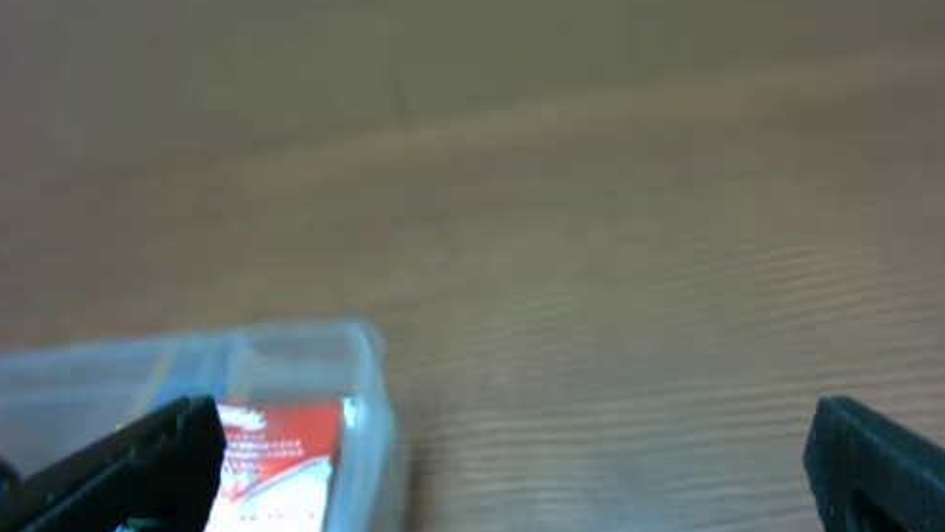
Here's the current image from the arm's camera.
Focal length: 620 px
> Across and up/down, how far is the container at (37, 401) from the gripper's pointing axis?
left: 0.293 meters, then down: 0.197 meters
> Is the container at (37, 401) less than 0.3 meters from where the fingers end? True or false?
false
